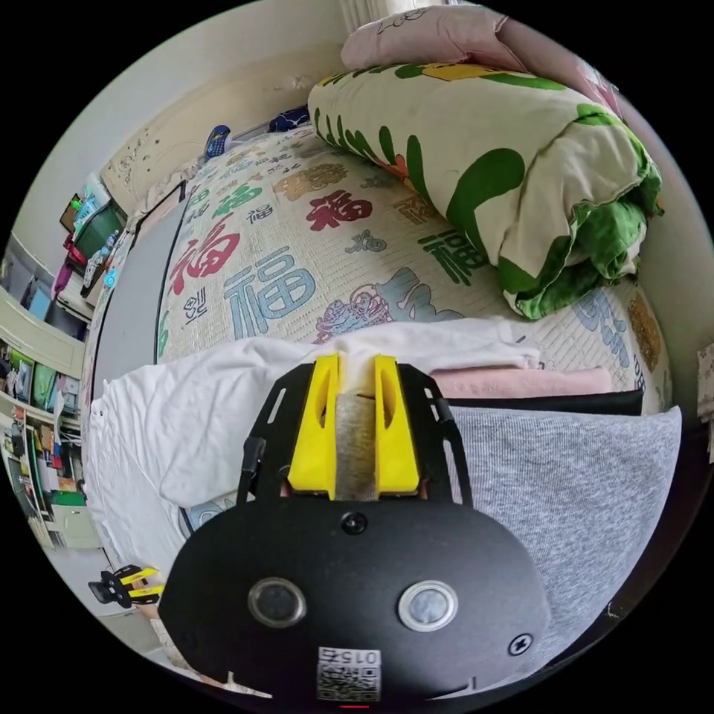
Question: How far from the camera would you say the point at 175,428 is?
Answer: 34.3 centimetres

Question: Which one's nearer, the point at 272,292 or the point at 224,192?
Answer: the point at 272,292

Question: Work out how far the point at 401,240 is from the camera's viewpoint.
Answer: 40.6 centimetres

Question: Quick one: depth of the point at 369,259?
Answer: 39.7 centimetres

